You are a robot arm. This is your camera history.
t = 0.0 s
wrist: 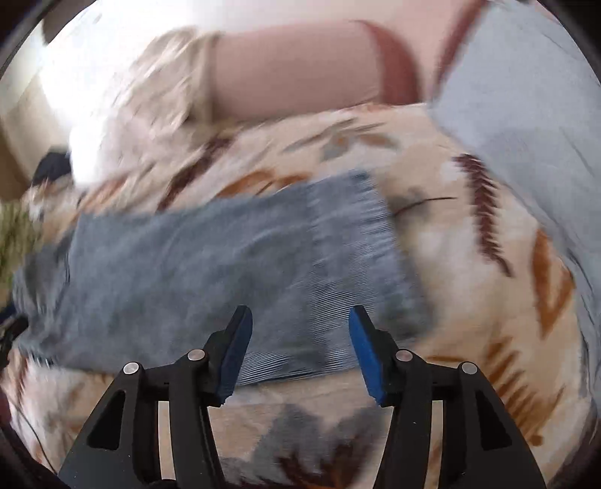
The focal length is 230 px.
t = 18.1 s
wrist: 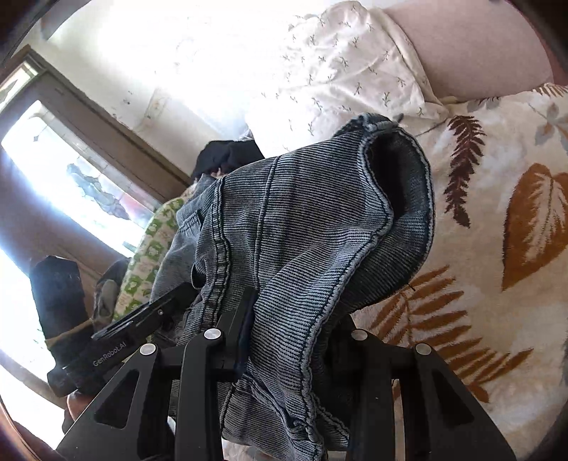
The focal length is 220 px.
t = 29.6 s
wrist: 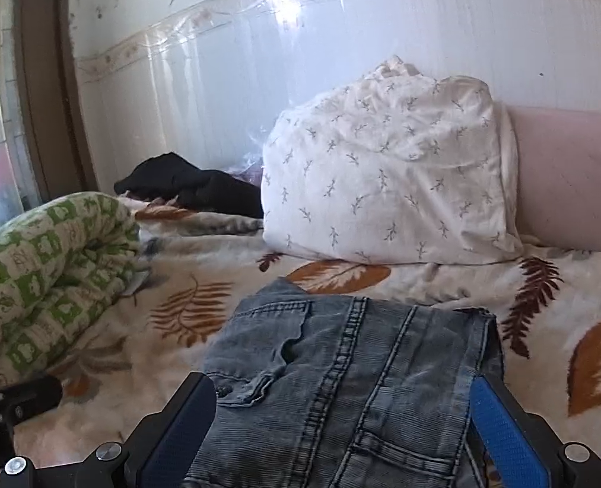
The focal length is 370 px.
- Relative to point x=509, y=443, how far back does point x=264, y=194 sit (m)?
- About 0.498 metres.
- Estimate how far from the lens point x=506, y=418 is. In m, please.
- About 0.078 metres.
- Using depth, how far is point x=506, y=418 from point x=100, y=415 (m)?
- About 0.334 metres.
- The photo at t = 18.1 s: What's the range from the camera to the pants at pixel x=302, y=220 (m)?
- About 0.105 metres.
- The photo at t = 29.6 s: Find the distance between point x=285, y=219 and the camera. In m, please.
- About 0.532 metres.
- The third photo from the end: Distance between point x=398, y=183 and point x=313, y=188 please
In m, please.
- About 0.098 metres.
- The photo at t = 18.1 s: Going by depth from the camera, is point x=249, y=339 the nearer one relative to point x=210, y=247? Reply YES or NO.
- YES.
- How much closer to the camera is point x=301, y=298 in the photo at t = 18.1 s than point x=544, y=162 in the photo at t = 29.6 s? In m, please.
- 0.375 metres.
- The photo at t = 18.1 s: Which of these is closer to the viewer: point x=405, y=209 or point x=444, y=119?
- Point x=405, y=209.
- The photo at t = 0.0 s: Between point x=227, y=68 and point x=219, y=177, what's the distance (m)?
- About 0.253 metres.
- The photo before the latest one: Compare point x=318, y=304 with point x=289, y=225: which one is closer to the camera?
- Point x=318, y=304.
